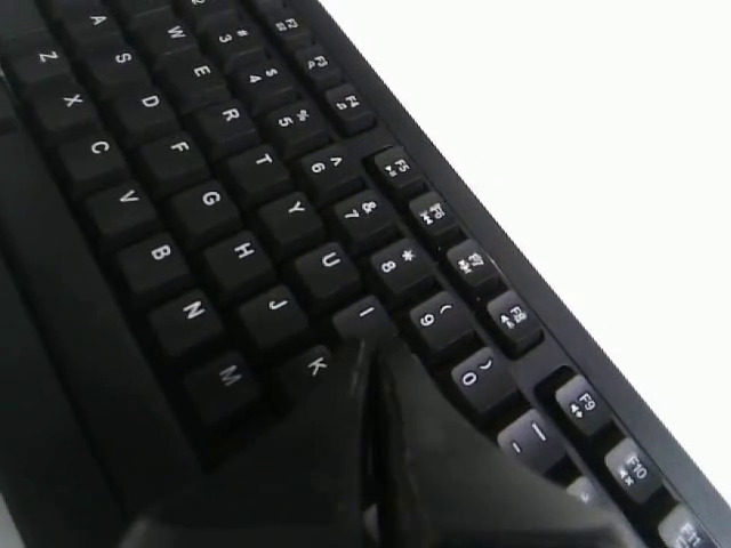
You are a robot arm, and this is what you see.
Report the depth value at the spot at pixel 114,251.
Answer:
The spot at pixel 114,251 is at a depth of 0.149 metres.
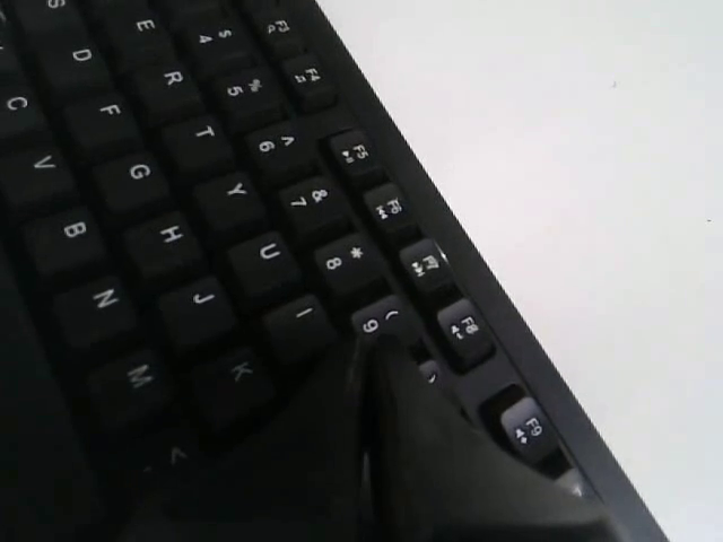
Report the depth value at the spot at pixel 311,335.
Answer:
The spot at pixel 311,335 is at a depth of 0.134 metres.
